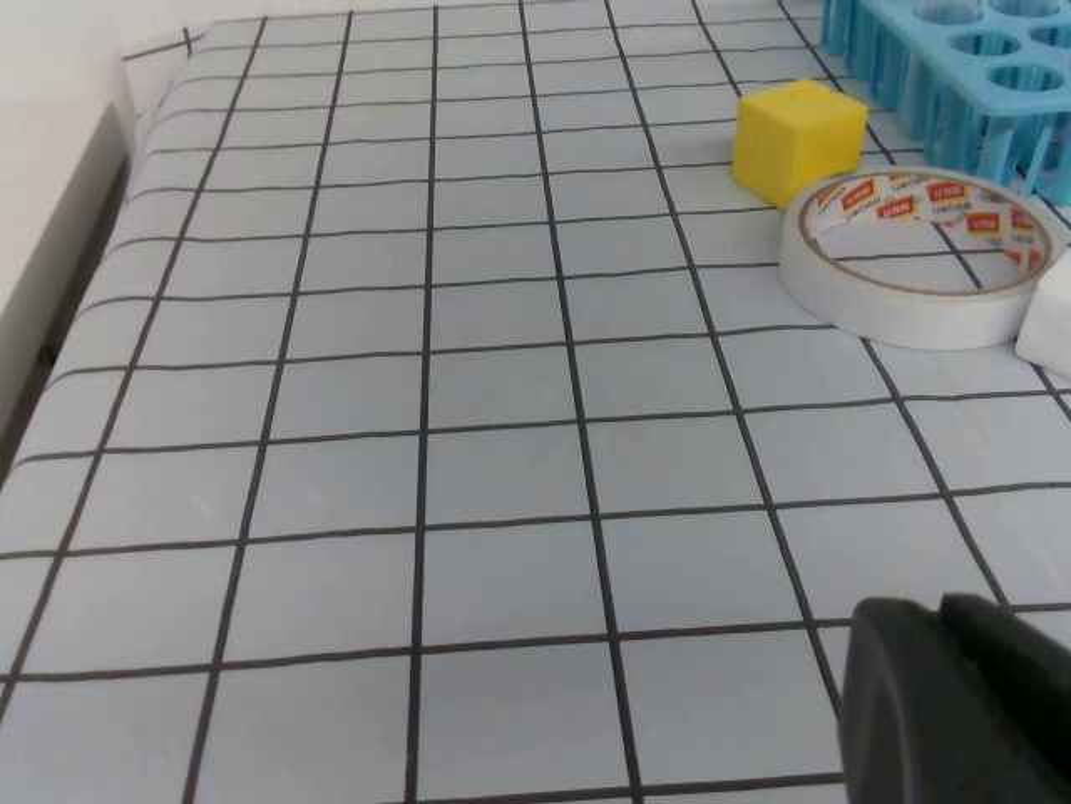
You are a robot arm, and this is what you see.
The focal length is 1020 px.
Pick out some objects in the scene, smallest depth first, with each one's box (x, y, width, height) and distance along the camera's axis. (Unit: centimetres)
- white tape roll: [780, 166, 286, 184]; 34.6 cm
- blue plastic tube rack: [822, 0, 249, 206]; 38.0 cm
- yellow cube: [733, 80, 134, 129]; 39.3 cm

